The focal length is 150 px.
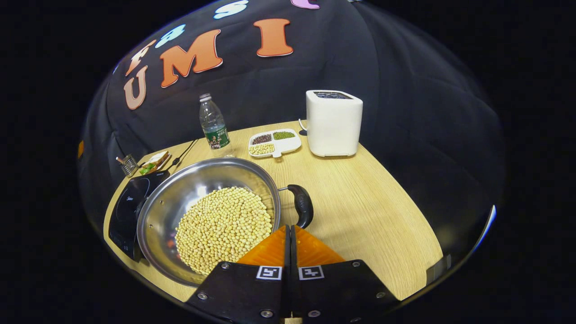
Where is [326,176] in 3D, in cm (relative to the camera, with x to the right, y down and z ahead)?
(7.8, 2.5, 29.5)

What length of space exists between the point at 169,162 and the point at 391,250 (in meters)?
0.71

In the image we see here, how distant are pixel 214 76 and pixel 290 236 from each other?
718 mm

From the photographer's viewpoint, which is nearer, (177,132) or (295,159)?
(295,159)

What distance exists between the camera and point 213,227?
7.69 inches

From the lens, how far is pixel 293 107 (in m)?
0.63

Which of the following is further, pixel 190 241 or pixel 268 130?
pixel 268 130

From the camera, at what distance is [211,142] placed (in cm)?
32.7

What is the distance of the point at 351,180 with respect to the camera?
0.901ft

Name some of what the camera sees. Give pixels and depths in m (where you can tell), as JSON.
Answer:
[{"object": "plate", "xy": [164, 161], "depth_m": 0.419}, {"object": "wooden table", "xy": [369, 206], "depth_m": 0.213}, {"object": "steel pot", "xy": [189, 189], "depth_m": 0.248}, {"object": "water bottle", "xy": [213, 122]}, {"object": "small wire holder", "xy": [128, 165]}, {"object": "black induction cooktop", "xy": [131, 203]}]

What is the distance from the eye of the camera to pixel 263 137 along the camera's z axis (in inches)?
18.33

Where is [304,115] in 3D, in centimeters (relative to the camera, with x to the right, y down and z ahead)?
(7.7, -27.4, 65.5)

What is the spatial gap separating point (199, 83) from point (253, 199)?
2.105ft

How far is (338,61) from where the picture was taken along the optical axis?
0.47 meters

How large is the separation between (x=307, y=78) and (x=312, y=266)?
700 mm

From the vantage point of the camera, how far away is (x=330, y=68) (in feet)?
1.64

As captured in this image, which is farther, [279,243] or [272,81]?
[272,81]

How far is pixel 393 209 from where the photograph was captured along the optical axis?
19.4 cm
